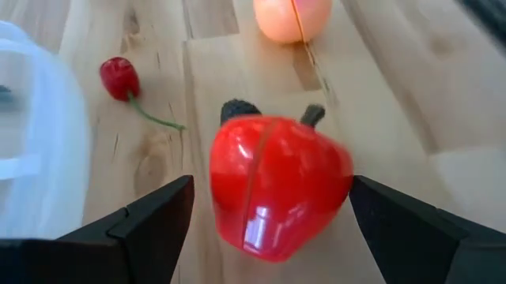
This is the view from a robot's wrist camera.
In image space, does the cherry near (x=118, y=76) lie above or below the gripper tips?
Above
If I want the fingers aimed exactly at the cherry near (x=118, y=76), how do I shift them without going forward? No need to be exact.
Left 90 millimeters and up 42 millimeters
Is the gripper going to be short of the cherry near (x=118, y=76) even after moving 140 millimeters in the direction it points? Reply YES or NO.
NO
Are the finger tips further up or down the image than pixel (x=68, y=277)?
Up
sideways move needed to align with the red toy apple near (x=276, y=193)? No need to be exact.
Left 3 millimeters
